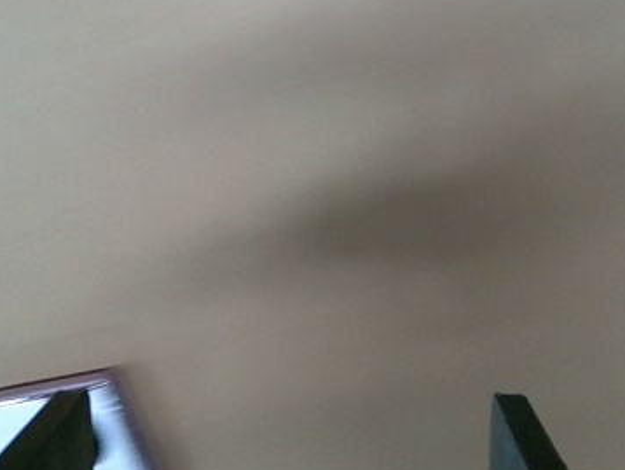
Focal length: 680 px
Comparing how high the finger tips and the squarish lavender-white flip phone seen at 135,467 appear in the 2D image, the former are higher.
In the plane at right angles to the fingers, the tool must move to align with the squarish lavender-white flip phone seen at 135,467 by 3.3 in to the left and 3.8 in down.
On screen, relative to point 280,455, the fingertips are higher.
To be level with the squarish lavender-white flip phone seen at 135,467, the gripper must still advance 5.5 in.
